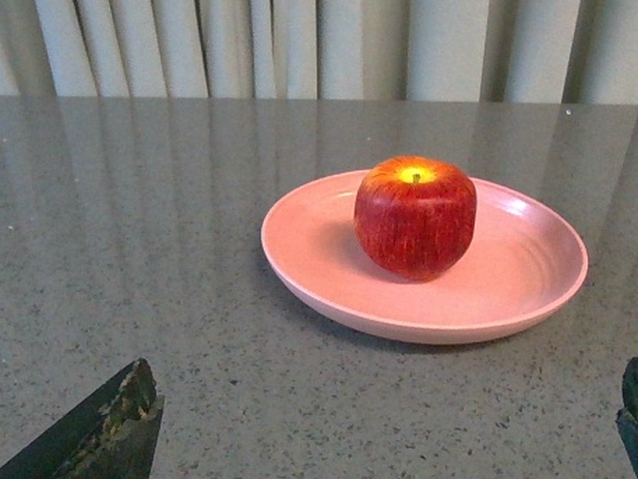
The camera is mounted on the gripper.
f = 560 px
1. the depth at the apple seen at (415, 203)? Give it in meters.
Around 0.299 m
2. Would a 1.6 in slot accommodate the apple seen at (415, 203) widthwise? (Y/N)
N
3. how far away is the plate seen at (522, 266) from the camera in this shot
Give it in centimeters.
Around 34.9 cm
